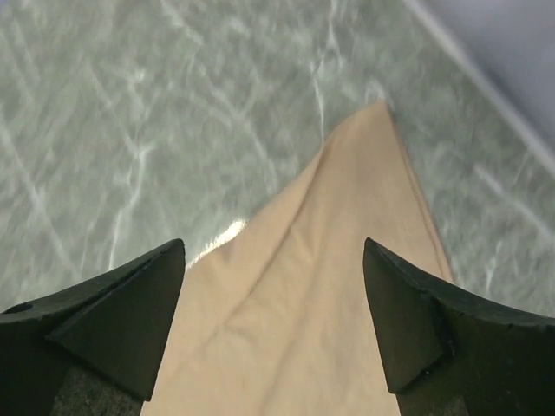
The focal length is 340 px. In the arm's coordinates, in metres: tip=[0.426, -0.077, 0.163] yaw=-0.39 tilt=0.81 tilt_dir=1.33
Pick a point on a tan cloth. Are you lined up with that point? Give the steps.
Tan cloth: at (272, 337)
Going straight down, the gripper lands at: (307, 213)
Error right in the image ≈ -0.031 m
Error up in the image ≈ -0.114 m
Image right, in the arm's axes = (cos(yaw), sin(yaw)) = (cos(-0.39), sin(-0.39)) = (0.925, -0.380)
Image up, in the arm's axes = (-sin(yaw), cos(yaw)) = (0.380, 0.925)
Move = error right × image right + error up × image up = -0.031 × (0.925, -0.380) + (-0.114) × (0.380, 0.925) = (-0.072, -0.094) m
Target = tip + move = (0.426, -0.077) + (-0.072, -0.094) = (0.354, -0.171) m
Distance to move = √((-0.072)² + (-0.094)²) = 0.118 m
Lined up (within 0.02 m)? 0.118 ≥ 0.02, so no
